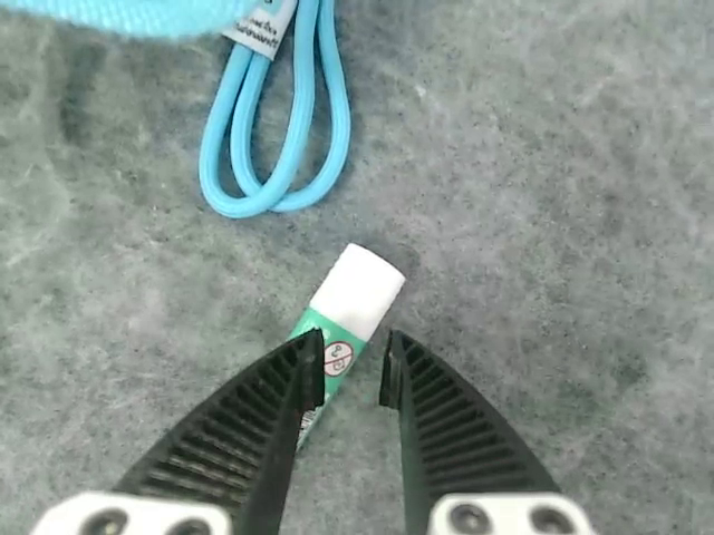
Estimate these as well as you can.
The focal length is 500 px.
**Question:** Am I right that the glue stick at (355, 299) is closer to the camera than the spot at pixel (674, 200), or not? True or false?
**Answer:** true

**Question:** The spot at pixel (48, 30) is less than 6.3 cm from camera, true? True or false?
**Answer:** false

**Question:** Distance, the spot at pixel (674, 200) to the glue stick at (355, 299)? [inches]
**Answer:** 4.5 in

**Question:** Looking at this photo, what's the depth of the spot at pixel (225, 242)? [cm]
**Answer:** 15.2 cm

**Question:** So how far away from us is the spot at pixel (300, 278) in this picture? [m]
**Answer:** 0.153 m

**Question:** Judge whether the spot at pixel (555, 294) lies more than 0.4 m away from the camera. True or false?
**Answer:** false

